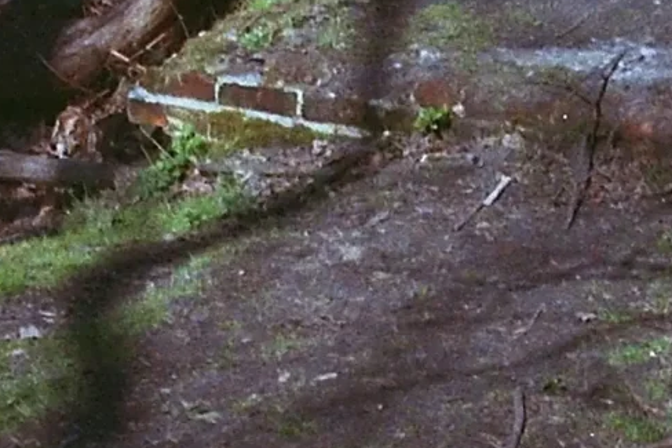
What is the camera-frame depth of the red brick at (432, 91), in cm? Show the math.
Edges: (412, 94), (457, 92)
True size across the view ≈ 17.8 cm
Size in pixels = √((457 − 412)² + (94 − 92)²) = 45 px
Focal length ≈ 1500 px
Distance from the camera = focal length × true size / size in pixels = 1500 × 17.8 / 45 = 593.3 cm
